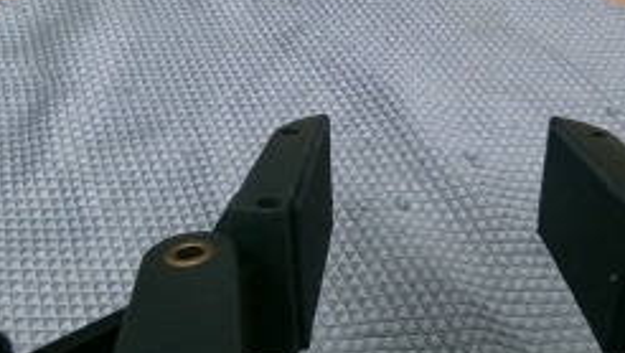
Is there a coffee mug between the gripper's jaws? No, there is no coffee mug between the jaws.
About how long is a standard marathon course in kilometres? About 42 kilometres
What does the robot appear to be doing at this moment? It seems to be holding its open, empty gripper over a textured cloth.
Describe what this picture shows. Two black gripper jaws are spread apart above a pale grey-blue fabric with a small raised pattern.
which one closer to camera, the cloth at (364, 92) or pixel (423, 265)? pixel (423, 265)
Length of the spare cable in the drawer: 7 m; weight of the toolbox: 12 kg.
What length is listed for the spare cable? 7 m
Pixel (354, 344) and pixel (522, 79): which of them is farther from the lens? pixel (522, 79)
